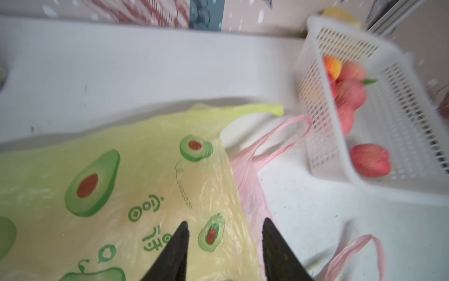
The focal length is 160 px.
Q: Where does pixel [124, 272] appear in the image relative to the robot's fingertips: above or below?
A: Below.
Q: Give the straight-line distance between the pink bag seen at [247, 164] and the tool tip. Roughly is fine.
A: 20 centimeters.
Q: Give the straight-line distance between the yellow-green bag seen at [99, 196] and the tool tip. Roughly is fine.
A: 15 centimeters.
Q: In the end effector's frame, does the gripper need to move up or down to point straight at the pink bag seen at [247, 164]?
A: Down.
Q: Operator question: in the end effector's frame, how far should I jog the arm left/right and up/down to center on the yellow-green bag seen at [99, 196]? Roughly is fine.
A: Left by 13 centimeters; down by 4 centimeters.
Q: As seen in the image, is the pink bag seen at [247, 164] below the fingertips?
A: No.
